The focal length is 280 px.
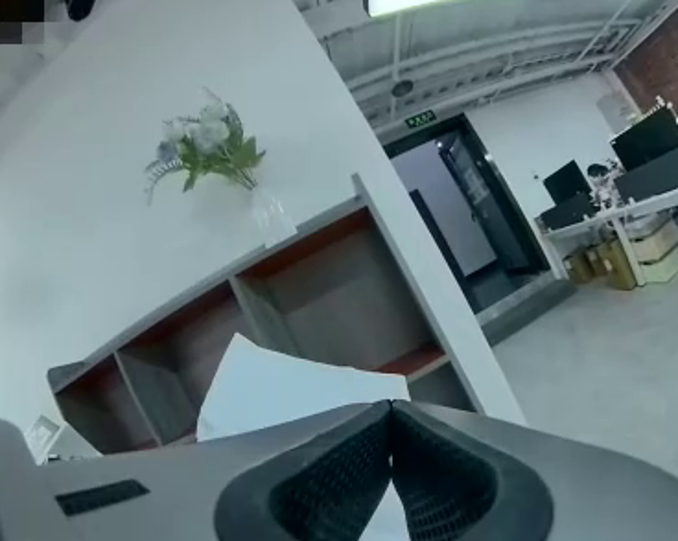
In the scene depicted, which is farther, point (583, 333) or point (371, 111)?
point (371, 111)

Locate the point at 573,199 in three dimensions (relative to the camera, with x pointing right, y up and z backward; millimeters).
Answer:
(2257, 718, -2074)

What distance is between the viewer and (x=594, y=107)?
2700mm

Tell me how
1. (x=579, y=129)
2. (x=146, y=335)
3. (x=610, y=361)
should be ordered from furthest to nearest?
(x=579, y=129) > (x=610, y=361) > (x=146, y=335)

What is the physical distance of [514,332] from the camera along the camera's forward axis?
2522 mm

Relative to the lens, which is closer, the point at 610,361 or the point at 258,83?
the point at 258,83

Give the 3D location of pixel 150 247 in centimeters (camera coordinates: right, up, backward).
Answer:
(-45.8, 5.4, -63.3)

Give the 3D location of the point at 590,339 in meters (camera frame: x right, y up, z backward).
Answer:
(1.892, -0.545, -1.559)

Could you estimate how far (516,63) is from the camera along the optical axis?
2.556m

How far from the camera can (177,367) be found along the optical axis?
611 mm

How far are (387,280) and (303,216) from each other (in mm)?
219

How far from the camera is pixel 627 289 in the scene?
1.699 metres

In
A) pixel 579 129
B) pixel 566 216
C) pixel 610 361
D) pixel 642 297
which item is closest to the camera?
pixel 610 361

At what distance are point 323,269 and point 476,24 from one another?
2959 millimetres

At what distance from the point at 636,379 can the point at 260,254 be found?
6.278 ft

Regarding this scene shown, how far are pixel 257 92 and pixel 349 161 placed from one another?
0.304 m

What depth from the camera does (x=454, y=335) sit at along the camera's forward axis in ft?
1.703

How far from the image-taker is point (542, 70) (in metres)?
2.626

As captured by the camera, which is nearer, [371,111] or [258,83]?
[258,83]

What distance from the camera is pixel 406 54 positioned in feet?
7.003

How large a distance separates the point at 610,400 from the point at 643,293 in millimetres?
1296

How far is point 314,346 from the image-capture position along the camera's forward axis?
56.1 cm

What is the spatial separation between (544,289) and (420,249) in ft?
10.096
